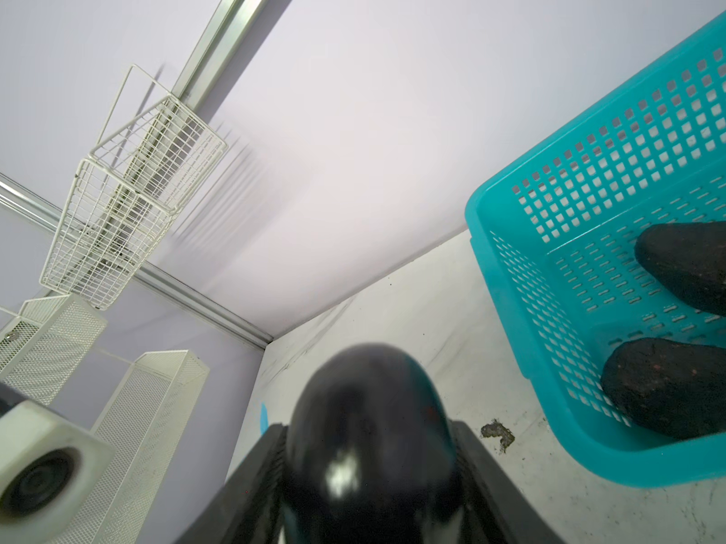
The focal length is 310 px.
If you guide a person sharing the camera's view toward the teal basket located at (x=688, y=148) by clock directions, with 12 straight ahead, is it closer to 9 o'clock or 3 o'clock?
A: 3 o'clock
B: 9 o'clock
A
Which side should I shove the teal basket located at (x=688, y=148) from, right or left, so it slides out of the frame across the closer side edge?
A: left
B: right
A
